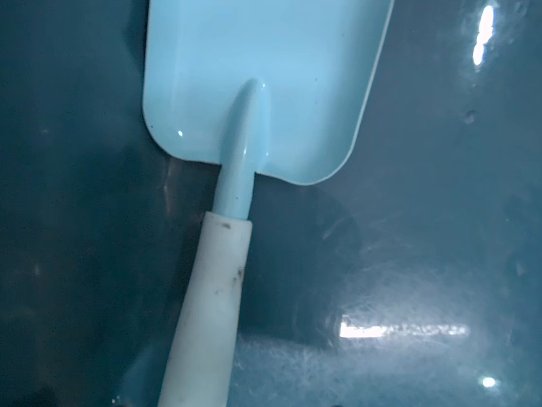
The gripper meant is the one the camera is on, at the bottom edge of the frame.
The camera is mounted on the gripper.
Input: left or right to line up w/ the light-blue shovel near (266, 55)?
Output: Right
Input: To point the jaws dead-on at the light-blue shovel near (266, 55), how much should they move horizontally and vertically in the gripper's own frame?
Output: Right: 10 mm, up: 83 mm
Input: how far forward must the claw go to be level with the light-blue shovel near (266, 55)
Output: 54 mm
